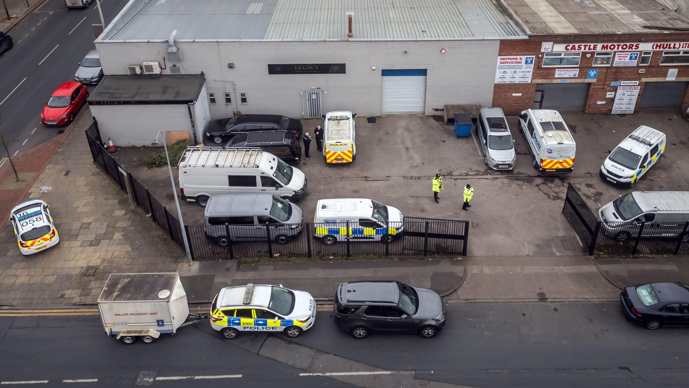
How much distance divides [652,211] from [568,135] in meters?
6.22

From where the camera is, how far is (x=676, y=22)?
28906 millimetres

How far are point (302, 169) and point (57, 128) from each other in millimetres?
14722

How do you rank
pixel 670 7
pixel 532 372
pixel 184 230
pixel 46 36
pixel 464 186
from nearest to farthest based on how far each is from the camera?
pixel 532 372 → pixel 184 230 → pixel 464 186 → pixel 670 7 → pixel 46 36

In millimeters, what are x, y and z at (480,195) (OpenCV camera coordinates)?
(6280, 74, 24016)

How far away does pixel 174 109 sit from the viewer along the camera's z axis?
2684cm

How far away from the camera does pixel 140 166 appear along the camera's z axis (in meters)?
26.6

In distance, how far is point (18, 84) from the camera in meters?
33.2

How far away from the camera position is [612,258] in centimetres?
2031

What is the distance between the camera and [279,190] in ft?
75.2

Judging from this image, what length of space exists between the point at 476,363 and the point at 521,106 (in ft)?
59.9

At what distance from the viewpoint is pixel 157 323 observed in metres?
16.7

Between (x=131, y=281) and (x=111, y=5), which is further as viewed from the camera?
(x=111, y=5)

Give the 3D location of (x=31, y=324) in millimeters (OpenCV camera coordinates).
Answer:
(-10739, 4464, 17859)

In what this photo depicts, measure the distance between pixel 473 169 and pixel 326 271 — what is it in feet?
33.7

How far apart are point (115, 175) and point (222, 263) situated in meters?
8.55

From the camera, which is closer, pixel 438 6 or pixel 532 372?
pixel 532 372

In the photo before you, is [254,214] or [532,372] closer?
[532,372]

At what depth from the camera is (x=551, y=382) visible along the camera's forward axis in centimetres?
1566

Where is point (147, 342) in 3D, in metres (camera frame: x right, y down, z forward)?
(-6.44, 4.84, 17.03)

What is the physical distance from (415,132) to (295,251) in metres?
11.5

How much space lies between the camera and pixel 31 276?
65.2 feet

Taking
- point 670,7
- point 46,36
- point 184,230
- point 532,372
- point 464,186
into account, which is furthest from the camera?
point 46,36
